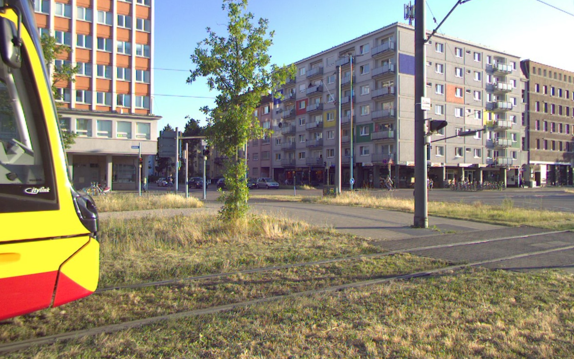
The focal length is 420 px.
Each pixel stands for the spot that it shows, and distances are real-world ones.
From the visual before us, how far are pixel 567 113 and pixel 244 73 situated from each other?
90.4 meters

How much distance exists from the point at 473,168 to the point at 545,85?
961 inches

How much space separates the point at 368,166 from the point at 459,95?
651 inches

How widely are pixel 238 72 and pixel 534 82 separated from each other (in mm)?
80586

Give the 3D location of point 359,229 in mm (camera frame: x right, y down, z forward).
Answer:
(1834, 1219, 10914)

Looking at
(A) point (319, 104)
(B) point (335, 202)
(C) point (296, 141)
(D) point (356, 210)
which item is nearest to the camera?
(D) point (356, 210)

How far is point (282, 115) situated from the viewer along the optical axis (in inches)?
3041

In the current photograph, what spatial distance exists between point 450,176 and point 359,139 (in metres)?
16.5

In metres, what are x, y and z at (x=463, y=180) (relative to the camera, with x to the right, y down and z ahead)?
(22.64, 0.15, 56.34)

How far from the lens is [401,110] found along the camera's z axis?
56842mm

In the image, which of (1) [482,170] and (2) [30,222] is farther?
(1) [482,170]

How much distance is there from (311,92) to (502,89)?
3001 centimetres

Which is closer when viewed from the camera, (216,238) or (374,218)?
(216,238)

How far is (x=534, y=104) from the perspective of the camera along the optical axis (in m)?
76.1

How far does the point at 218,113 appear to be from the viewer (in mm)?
9653

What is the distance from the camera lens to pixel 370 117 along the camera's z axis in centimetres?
5936

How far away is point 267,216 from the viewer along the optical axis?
12.2 metres

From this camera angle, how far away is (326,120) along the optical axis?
6717 centimetres

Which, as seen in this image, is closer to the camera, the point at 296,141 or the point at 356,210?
the point at 356,210

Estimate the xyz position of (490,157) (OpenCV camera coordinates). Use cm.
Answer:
(3143, -325, 6818)

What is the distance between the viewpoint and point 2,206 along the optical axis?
3291 mm

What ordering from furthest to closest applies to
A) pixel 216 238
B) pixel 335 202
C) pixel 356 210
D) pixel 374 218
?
pixel 335 202
pixel 356 210
pixel 374 218
pixel 216 238

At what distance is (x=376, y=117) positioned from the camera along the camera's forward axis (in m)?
58.8
